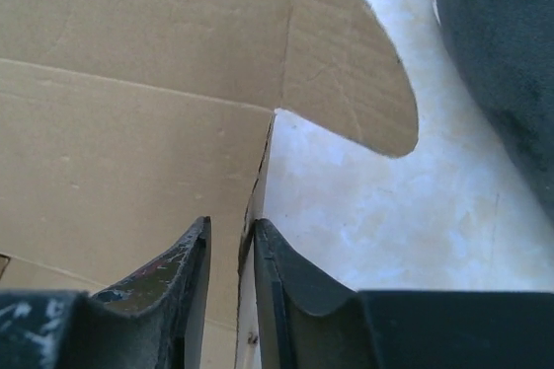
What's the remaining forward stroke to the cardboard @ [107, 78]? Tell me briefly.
The cardboard @ [107, 78] is 56 millimetres ahead.
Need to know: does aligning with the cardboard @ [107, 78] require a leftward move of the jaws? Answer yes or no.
yes
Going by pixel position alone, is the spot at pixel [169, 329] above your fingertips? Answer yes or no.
No.
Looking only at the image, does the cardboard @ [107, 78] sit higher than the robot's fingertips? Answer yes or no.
Yes.
